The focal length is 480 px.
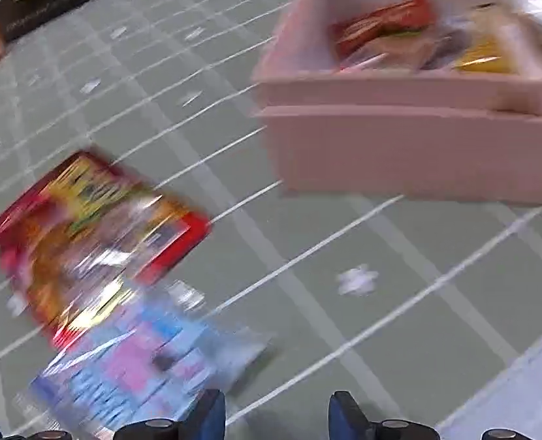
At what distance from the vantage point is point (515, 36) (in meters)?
0.229

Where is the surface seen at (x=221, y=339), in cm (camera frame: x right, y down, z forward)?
(-2.1, 4.9, 19.7)

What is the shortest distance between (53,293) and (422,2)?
0.969ft

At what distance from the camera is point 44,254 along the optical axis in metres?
0.245

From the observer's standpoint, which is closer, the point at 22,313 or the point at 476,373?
the point at 476,373

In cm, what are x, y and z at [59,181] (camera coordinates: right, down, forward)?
(-13.2, -2.7, 28.5)

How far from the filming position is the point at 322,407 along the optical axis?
17.0 cm

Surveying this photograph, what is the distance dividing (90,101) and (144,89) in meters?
0.050

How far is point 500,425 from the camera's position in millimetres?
148

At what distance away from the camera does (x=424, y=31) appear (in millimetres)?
289

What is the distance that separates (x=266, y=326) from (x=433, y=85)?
0.119 meters

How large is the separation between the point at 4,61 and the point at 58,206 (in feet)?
1.251

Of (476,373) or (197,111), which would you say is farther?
(197,111)

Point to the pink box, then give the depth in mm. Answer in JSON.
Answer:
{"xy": [470, 147], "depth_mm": 194}

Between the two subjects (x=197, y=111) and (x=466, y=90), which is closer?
(x=466, y=90)

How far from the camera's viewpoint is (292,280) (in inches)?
8.29

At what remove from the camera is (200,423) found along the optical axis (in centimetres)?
10.1

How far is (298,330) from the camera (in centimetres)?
19.4
